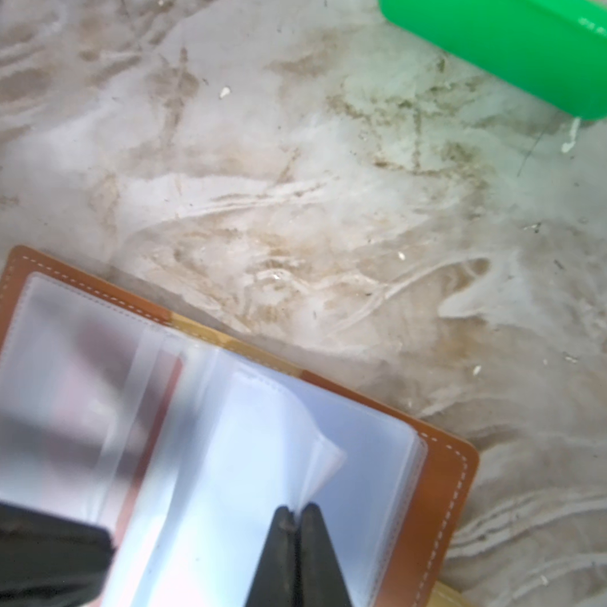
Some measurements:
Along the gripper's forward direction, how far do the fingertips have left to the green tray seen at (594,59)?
0.046 meters
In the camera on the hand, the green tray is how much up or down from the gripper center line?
Up by 0.097 meters
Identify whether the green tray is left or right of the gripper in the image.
Right
